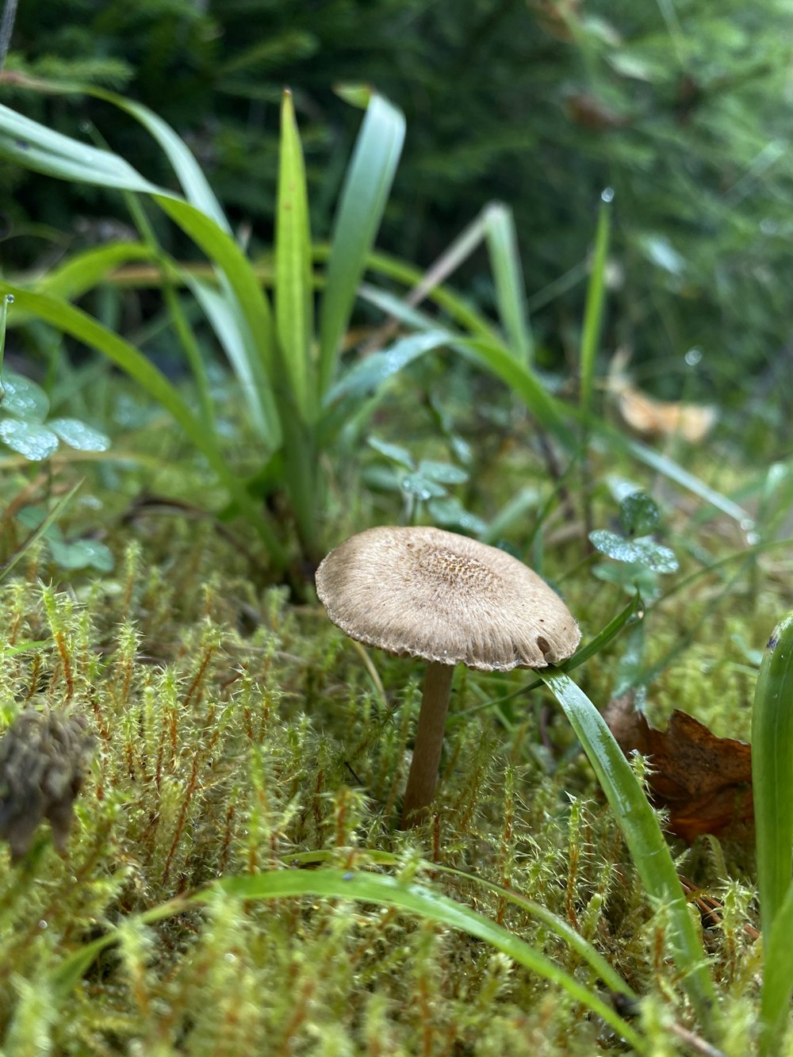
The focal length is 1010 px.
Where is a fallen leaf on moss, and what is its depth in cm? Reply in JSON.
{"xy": [690, 771], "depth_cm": 17.7}
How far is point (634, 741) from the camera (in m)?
0.187
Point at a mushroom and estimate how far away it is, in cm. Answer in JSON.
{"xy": [441, 619], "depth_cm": 15.3}
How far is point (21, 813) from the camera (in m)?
0.127
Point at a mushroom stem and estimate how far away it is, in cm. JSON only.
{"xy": [427, 743], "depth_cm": 16.8}
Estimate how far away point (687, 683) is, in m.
0.207
